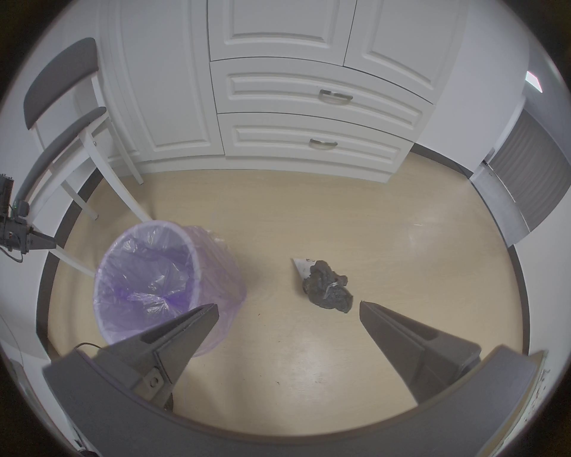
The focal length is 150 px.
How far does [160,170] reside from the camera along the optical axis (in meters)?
0.638

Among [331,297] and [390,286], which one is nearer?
[331,297]

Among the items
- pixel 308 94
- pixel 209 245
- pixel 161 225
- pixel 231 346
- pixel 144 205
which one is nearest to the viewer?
pixel 161 225

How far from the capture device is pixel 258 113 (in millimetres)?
453

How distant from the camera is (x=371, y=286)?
433mm

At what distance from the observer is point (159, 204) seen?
0.540 meters

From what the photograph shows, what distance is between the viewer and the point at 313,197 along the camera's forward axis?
2.011 ft

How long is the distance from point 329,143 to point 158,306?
2.355 ft

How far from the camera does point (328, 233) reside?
0.527 metres

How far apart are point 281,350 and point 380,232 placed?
52.9 cm

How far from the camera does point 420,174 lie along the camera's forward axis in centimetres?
84.6

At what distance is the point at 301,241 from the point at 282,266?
0.105 meters

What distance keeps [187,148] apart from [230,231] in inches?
16.84

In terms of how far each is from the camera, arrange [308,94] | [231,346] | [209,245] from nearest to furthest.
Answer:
[209,245]
[231,346]
[308,94]

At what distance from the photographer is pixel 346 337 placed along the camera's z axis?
1.161 ft

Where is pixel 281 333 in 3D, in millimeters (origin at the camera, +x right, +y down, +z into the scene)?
(-10, 270, 355)

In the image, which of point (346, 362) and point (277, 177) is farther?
point (277, 177)

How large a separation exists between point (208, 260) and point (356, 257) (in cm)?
44.7

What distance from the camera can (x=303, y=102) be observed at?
0.418 m

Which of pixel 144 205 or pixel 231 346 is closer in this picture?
pixel 231 346

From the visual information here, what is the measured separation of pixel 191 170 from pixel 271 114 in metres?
0.477

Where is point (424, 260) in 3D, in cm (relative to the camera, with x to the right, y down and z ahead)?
(57.2, 12.8, 49.4)

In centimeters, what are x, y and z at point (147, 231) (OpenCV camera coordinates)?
(-24.9, 0.5, 22.1)
